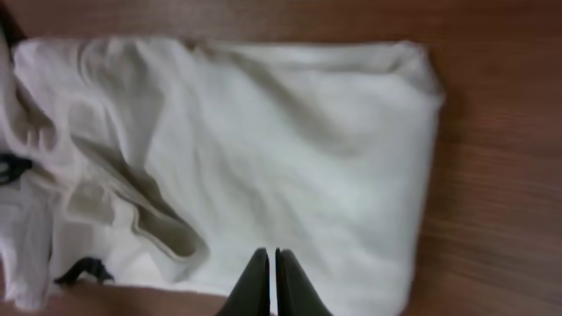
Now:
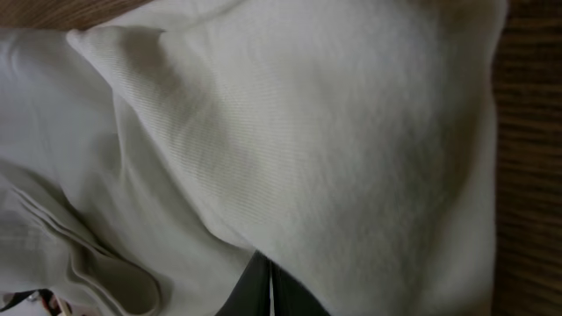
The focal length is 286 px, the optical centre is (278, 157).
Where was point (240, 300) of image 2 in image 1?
on the gripper
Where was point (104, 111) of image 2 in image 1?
[130, 100]
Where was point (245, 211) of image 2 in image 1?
[261, 156]
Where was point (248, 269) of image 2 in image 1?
on the gripper
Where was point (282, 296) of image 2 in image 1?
on the gripper
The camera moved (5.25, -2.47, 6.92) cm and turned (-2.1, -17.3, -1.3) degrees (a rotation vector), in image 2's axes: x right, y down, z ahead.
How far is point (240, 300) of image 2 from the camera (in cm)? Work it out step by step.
In image 1: it moves with the camera, so can't triangulate
Estimated depth ≈ 6.0 cm
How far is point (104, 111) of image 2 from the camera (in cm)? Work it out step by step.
In image 1: (130, 100)
Lens distortion: small
With the camera's turn undone = (130, 100) rotated by (2.1, 17.3, 1.3) degrees = (228, 93)
Disparity in x = 228 - 104 = 124 px
Pixels from centre = 228 - 278 = -50 px
Depth = (focal length · move right - pixels from centre · move ahead) / disparity = (286 · 5.25 - (-50) · 6.92) / 124 = (1501.5 - (-346)) / 124 = 1847.5 / 124 = 14.9 cm
